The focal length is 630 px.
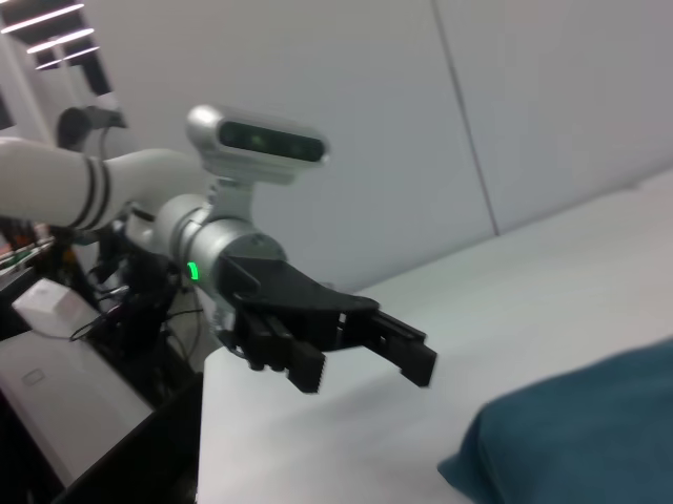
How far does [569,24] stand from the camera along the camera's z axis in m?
0.851

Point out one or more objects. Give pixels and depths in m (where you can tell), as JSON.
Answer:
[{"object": "small white box", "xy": [53, 307]}, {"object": "shirt", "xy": [589, 431], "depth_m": 0.358}]

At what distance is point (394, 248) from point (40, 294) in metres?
1.400

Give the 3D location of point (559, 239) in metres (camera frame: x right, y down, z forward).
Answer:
(0.267, -0.019, 0.786)

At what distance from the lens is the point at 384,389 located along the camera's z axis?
56.5 centimetres

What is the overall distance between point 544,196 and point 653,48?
0.247m

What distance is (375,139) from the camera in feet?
2.761

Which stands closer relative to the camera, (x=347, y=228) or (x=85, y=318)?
(x=347, y=228)

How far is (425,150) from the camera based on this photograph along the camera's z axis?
85.4cm

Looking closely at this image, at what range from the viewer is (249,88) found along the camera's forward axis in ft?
2.643

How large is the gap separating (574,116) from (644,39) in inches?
5.43

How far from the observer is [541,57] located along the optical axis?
0.853 metres

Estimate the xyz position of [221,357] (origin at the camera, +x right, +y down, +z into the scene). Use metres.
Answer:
(-0.156, 0.133, 0.823)

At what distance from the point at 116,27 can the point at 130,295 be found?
1184mm

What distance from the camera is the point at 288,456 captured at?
51.1cm

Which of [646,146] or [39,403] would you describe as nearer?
[646,146]

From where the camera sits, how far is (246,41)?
79.2 cm

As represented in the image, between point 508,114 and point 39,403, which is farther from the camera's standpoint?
point 39,403
